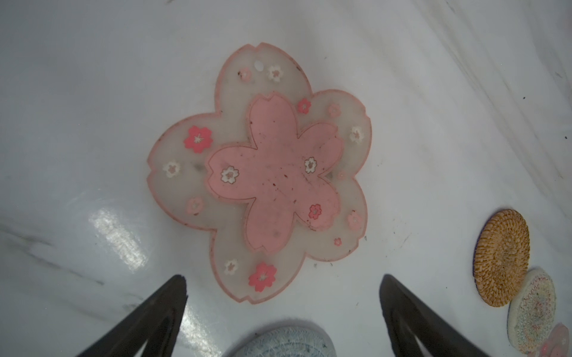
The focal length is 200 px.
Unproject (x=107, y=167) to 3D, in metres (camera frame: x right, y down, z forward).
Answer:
(-0.093, -0.003, 0.106)

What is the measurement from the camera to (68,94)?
0.327 feet

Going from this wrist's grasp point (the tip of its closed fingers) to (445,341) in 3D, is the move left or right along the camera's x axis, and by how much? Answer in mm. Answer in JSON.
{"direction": "right", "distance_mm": 49}

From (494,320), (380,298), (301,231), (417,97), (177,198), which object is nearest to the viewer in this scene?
(380,298)

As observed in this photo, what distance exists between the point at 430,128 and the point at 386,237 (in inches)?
4.12

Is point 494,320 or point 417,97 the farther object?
point 494,320

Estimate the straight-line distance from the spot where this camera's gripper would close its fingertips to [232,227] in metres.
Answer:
0.051

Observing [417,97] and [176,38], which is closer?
[176,38]

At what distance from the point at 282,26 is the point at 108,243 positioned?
0.161m

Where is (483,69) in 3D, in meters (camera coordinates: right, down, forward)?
(0.213, -0.103, 0.213)

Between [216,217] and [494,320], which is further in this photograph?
[494,320]

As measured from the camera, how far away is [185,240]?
121 millimetres

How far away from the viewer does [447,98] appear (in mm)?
195

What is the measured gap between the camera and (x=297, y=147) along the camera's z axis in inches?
5.63

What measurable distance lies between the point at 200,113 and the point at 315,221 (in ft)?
0.341

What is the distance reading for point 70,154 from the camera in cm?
10.1

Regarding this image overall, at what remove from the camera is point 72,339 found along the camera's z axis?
0.104 meters

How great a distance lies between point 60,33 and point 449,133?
292 millimetres

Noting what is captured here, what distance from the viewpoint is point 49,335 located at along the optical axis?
0.332 ft

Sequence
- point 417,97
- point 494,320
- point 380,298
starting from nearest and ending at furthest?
1. point 380,298
2. point 417,97
3. point 494,320

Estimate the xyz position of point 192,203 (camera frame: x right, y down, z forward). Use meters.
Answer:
(-0.055, 0.017, 0.121)

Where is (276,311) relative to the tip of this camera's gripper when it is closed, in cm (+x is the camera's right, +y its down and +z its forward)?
(-0.4, 4.1, 4.9)

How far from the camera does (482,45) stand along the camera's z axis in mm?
211

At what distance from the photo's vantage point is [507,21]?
8.83 inches

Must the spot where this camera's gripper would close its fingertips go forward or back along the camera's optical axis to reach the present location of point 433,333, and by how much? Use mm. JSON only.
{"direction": "back", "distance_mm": 31}

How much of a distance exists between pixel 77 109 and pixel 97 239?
0.207 feet

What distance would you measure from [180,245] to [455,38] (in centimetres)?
29.1
